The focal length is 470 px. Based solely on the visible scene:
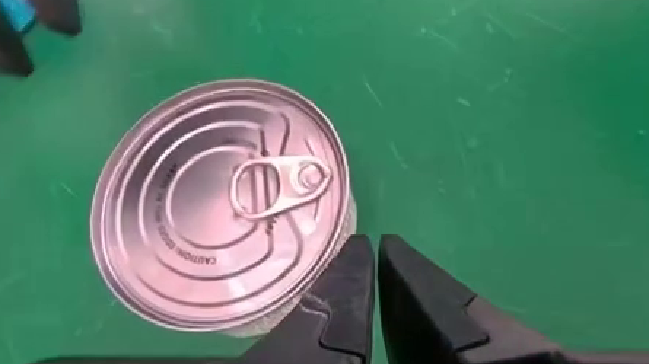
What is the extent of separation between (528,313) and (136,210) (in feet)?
0.421

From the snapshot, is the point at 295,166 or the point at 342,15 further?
the point at 342,15

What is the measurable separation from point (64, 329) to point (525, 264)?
0.549 feet

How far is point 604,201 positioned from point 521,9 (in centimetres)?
8.9

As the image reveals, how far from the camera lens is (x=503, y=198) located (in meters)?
0.168

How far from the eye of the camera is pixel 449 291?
0.075 metres

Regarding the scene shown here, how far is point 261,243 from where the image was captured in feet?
0.473

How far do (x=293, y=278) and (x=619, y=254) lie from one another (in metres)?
0.107

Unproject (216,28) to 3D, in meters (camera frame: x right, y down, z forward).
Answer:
(-0.051, -0.072, 0.223)

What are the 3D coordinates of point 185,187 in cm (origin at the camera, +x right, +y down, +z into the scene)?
(-4.4, 0.2, 15.1)

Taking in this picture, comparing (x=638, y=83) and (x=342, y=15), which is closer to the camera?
(x=638, y=83)

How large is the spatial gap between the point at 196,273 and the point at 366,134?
0.084 meters

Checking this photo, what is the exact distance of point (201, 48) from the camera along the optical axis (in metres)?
0.220

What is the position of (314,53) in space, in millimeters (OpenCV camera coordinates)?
(-4, -57, 208)

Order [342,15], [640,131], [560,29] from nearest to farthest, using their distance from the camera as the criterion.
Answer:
[640,131] < [560,29] < [342,15]

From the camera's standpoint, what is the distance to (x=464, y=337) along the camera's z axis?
6.2 centimetres

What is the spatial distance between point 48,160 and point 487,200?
18.4cm

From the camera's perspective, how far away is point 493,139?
177 mm

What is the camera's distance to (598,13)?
191 mm

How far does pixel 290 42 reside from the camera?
0.697 ft

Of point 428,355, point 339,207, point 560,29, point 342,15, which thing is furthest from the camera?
point 342,15

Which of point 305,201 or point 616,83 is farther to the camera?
point 616,83

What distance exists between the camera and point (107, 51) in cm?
22.9
